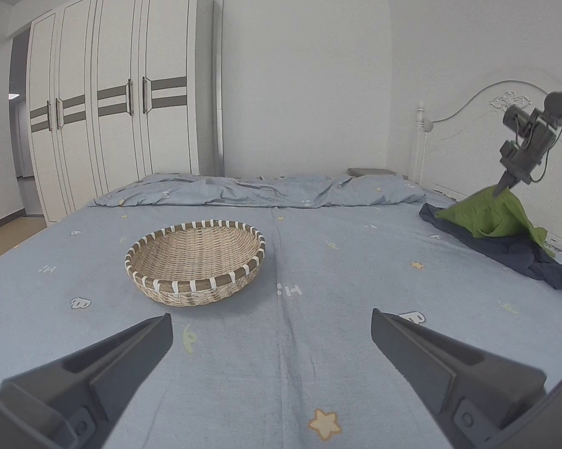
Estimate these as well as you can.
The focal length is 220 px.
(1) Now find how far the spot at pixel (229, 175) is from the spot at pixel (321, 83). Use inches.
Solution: 45.0 inches
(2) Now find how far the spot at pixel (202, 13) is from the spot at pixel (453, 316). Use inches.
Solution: 75.9 inches
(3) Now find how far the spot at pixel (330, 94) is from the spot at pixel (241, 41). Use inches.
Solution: 34.5 inches
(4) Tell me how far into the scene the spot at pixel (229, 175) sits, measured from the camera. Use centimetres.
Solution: 186.0 centimetres
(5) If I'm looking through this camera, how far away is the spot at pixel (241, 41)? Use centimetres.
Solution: 143.1 centimetres
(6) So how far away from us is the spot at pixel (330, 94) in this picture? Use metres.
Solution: 1.677 metres
